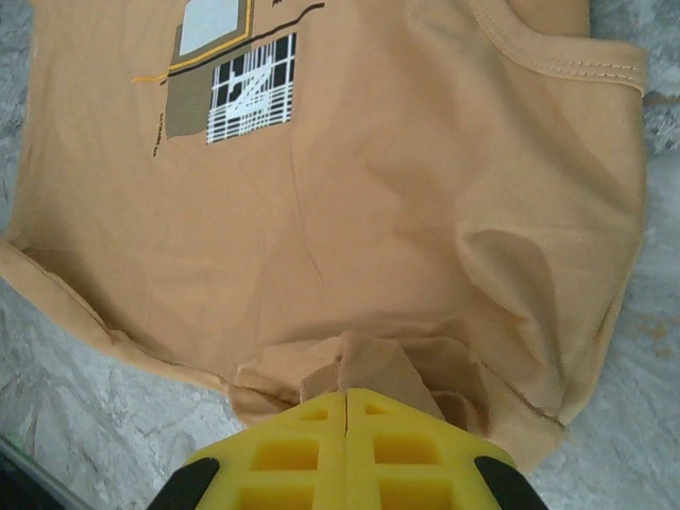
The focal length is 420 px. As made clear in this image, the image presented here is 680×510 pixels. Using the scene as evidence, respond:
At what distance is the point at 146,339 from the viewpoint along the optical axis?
11.60 inches

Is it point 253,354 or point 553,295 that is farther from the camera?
point 253,354

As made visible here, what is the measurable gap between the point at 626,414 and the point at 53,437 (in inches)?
16.92

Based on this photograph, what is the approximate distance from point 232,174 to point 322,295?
0.344 ft

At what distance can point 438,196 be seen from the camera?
181mm

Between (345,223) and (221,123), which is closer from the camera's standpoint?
(345,223)

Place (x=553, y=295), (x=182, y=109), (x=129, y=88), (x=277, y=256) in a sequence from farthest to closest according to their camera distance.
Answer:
(x=129, y=88) > (x=182, y=109) > (x=277, y=256) > (x=553, y=295)

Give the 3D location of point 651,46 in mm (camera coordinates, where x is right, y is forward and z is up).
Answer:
(110, 146, 74)

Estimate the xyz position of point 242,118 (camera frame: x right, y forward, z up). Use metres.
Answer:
(-0.063, 0.263, 0.087)

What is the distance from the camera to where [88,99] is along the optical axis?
1.293 ft

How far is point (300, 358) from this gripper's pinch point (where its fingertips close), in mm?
117

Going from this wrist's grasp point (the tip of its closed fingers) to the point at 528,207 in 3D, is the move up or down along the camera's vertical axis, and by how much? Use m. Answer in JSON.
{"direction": "up", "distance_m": 0.053}

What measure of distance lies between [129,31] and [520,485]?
0.439 m

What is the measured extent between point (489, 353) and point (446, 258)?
0.043 m

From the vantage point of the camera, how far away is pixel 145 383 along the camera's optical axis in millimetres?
295

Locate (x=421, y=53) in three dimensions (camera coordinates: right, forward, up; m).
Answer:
(0.037, 0.190, 0.093)

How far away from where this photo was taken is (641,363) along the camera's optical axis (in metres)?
0.138

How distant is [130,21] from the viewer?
36.4cm

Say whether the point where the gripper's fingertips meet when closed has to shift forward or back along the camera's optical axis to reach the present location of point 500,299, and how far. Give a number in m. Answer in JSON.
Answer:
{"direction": "forward", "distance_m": 0.061}

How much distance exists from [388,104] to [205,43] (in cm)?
17.2

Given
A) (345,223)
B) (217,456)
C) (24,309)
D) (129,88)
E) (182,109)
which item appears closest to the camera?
(217,456)

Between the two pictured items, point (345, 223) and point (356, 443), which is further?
point (345, 223)

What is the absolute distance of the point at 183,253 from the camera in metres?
0.282

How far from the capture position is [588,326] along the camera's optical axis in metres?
0.142

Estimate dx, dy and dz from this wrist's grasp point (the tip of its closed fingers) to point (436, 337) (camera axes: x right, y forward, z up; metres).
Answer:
(0.039, 0.084, 0.001)

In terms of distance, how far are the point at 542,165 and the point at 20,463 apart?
1.665 ft

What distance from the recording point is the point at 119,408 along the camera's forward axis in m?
0.309
